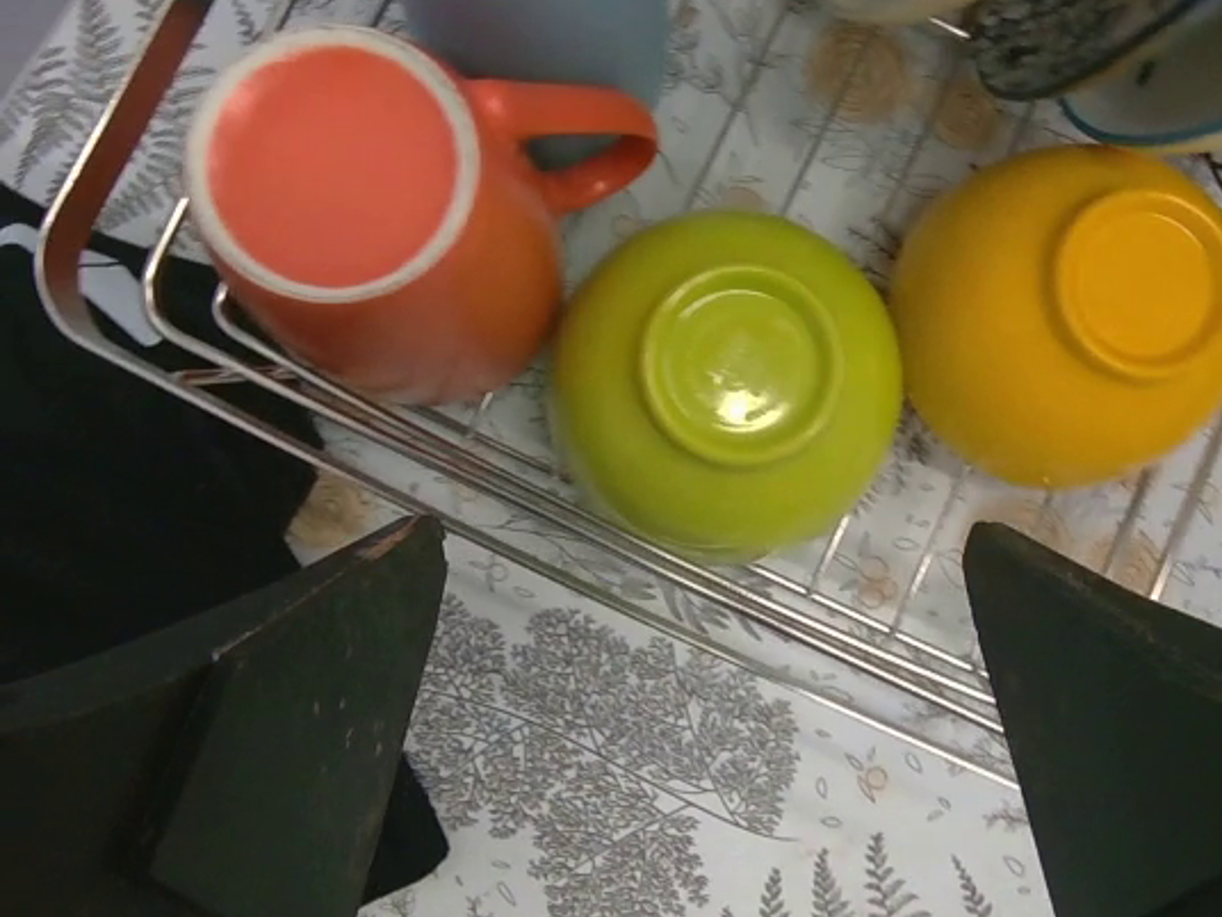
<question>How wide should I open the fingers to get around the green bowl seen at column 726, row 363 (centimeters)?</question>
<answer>9.7</answer>
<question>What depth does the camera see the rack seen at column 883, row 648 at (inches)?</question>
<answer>12.2</answer>
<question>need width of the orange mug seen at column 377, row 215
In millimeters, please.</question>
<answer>90</answer>
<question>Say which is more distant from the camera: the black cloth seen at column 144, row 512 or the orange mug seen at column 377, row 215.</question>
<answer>black cloth</answer>
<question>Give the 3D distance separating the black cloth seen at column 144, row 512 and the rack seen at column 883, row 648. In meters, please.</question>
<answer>0.234</answer>
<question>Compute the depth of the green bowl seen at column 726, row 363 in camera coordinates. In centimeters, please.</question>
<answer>22.8</answer>
